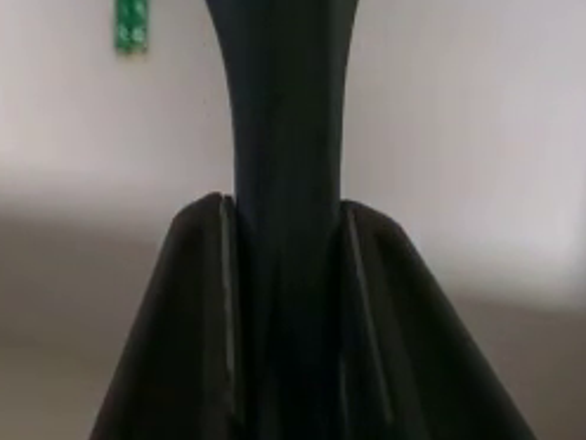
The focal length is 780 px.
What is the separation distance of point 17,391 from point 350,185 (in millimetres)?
173

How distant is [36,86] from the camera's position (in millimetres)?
344

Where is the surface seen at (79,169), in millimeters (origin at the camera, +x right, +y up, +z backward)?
(-101, 24, -351)

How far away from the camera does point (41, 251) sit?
1.166 feet

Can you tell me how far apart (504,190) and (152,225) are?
164 millimetres

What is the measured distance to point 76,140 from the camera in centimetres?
35.0

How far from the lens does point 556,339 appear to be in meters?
0.367

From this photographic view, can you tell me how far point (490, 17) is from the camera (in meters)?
0.348

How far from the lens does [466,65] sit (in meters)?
0.352

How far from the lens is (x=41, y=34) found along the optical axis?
1.116 feet

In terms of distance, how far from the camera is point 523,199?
0.361 meters

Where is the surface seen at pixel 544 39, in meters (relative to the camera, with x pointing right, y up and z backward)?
(0.110, 0.080, -0.350)

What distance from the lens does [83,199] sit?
0.354 metres

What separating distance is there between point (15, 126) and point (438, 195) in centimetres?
19.9

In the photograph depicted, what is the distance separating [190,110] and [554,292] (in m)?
0.189

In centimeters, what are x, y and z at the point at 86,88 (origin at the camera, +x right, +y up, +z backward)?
(-9.6, 6.0, -34.6)
